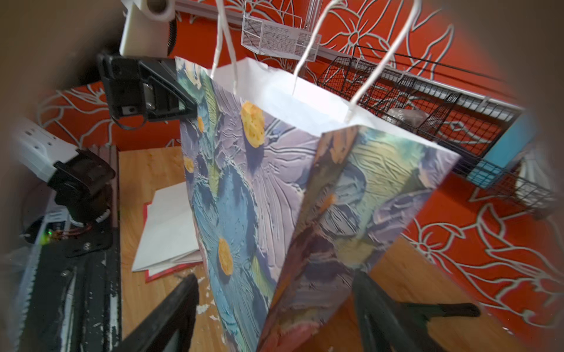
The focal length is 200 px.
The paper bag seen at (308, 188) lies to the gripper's right.
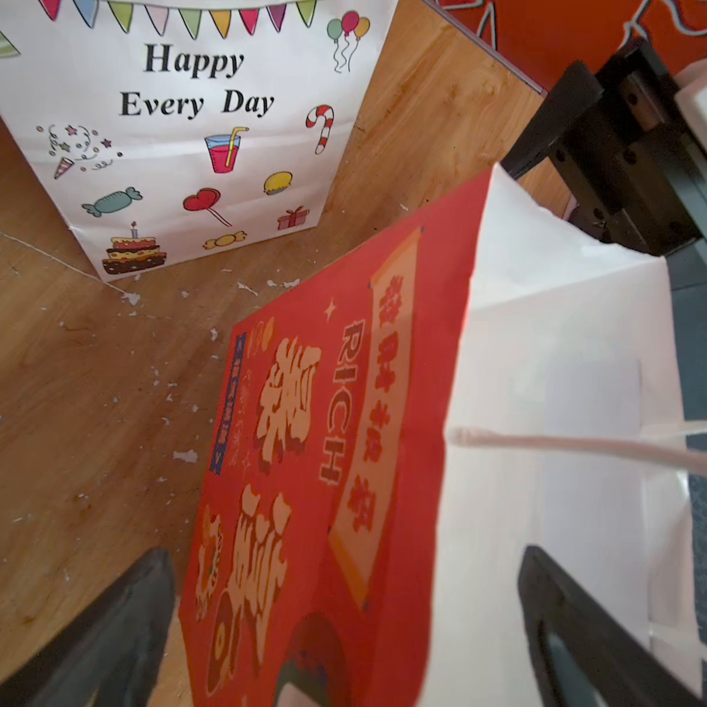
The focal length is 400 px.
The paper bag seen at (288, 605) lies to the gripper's left.
